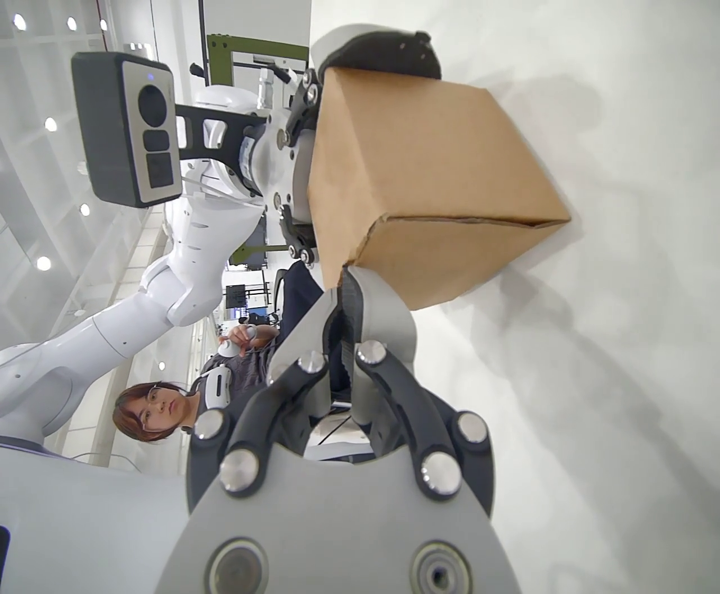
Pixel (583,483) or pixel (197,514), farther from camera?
Pixel (583,483).
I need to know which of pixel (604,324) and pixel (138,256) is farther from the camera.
Pixel (138,256).
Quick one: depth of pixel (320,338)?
About 99 mm.
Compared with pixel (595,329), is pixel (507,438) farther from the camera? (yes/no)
Yes.
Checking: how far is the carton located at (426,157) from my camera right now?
About 97 mm.
